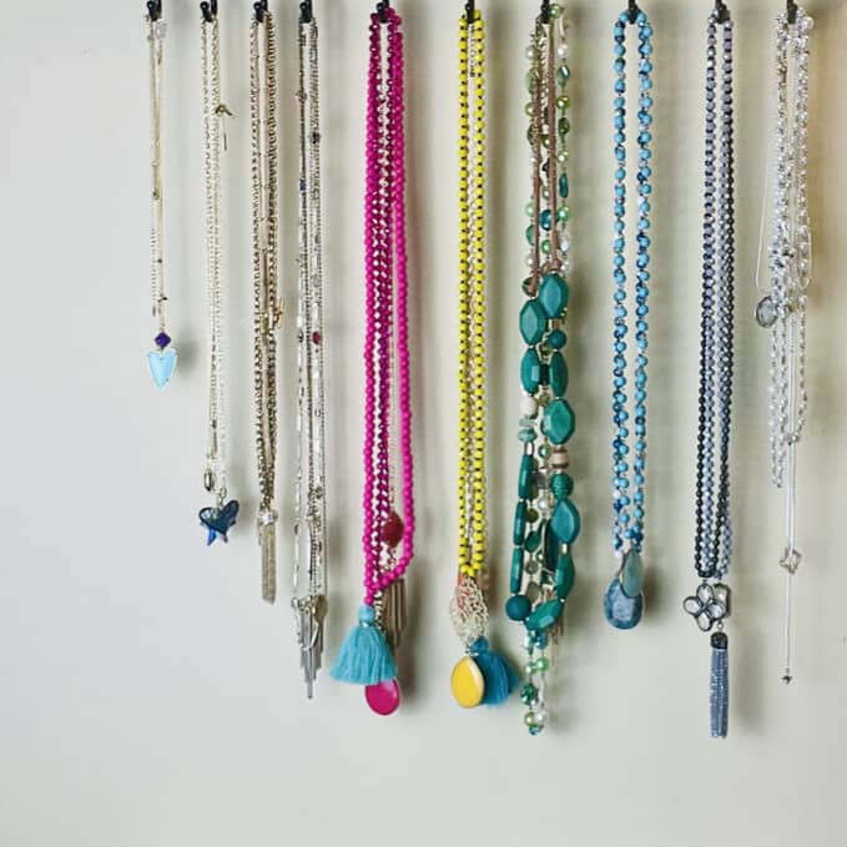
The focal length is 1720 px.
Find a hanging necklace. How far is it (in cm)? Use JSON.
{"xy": [715, 367], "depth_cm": 128.2}
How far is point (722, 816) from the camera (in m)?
1.35
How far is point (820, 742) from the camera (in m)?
1.34
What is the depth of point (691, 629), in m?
1.34
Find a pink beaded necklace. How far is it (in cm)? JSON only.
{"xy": [382, 381], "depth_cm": 128.1}
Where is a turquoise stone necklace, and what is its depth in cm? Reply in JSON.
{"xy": [546, 378], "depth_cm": 128.2}
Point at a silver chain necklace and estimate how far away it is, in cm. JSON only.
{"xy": [312, 373], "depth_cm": 130.7}
